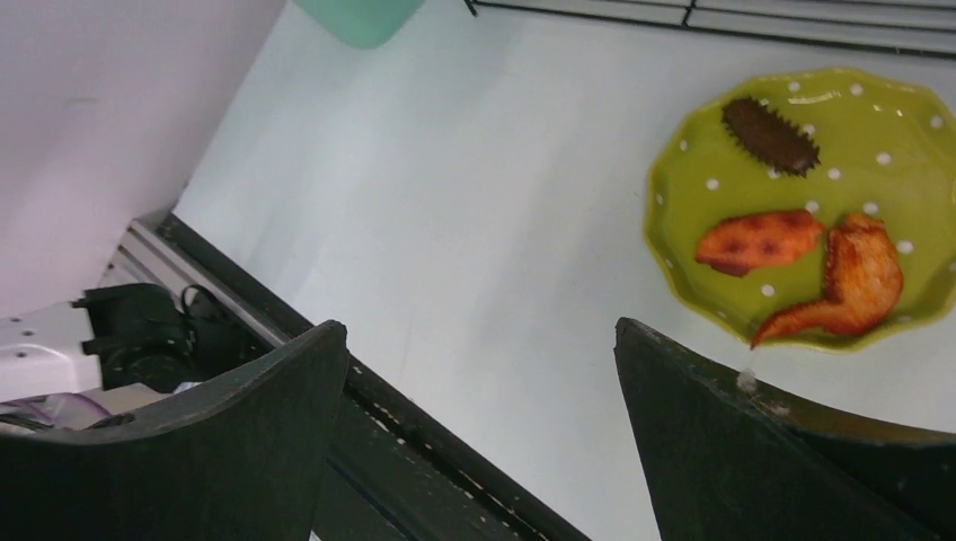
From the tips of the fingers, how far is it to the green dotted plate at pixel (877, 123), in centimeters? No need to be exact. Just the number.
33
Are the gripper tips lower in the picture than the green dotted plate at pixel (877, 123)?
yes
